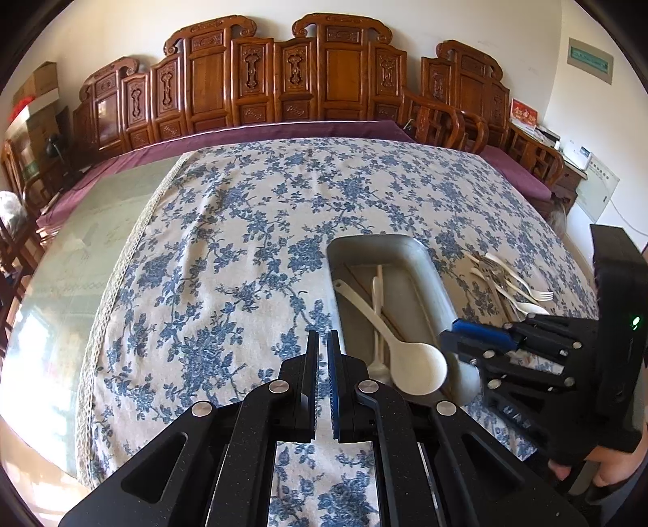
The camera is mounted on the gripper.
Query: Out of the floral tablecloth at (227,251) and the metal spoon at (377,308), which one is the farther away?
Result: the floral tablecloth
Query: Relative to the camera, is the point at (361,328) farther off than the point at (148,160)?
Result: no
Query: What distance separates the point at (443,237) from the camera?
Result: 386 mm
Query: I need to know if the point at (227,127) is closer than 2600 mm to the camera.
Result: yes
